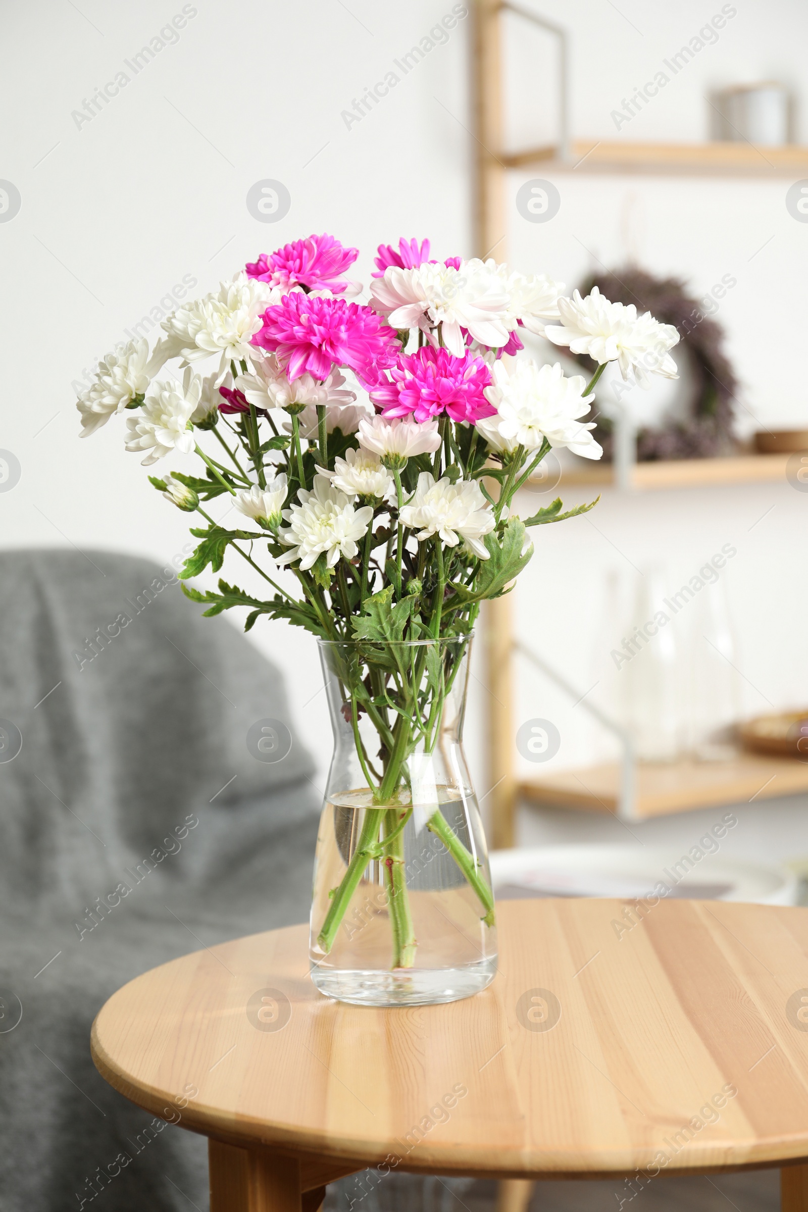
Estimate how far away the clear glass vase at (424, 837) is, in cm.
145.7
